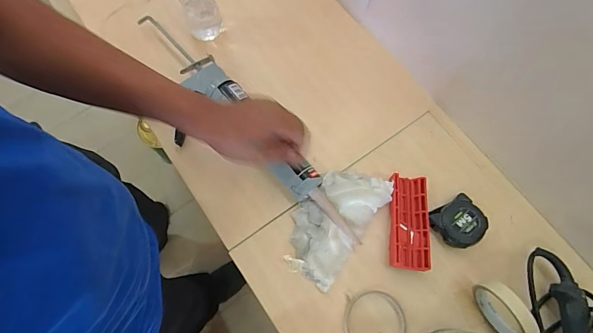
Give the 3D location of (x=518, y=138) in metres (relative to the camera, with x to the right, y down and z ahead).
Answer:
(0.340, -0.043, 0.572)

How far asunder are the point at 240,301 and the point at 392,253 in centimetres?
88.0

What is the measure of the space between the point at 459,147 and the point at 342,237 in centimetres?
24.7

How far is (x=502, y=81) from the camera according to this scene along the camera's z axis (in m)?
0.529

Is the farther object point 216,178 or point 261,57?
point 261,57

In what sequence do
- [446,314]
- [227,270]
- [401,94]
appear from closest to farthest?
[446,314] → [401,94] → [227,270]

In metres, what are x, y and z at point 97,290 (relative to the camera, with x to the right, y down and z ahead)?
(-0.165, 0.103, 0.306)

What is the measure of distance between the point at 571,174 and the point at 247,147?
1.568 feet

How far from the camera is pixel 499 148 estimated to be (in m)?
0.594

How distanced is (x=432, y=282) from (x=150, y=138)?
104.2 cm

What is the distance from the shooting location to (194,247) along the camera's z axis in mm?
1300

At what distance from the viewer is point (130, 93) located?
1.317 ft

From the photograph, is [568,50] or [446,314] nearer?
[568,50]

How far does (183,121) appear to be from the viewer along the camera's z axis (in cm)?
41.5

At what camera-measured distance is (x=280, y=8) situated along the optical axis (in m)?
0.682

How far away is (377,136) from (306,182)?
16.6 cm

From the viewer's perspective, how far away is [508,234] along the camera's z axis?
0.571m

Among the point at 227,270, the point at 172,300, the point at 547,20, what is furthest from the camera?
the point at 227,270

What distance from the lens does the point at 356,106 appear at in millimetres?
642

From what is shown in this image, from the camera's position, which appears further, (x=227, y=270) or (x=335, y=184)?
(x=227, y=270)

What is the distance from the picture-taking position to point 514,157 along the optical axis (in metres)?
0.588

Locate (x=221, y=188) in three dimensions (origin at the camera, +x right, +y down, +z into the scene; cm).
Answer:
(-11.9, 3.5, 58.2)

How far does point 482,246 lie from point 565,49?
0.945 feet
